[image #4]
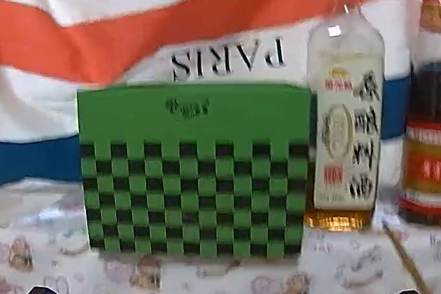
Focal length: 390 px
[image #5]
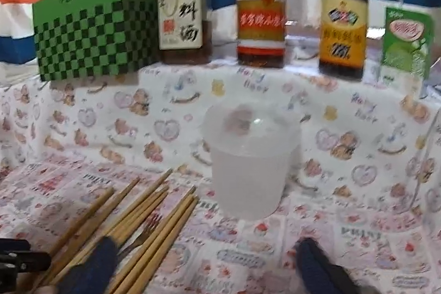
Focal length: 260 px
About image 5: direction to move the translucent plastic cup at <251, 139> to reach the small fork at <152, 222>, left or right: left
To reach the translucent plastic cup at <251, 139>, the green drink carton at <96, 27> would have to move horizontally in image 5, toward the right.
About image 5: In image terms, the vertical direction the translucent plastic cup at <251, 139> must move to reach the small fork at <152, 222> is down.
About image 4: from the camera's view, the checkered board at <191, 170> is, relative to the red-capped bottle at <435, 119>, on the left.
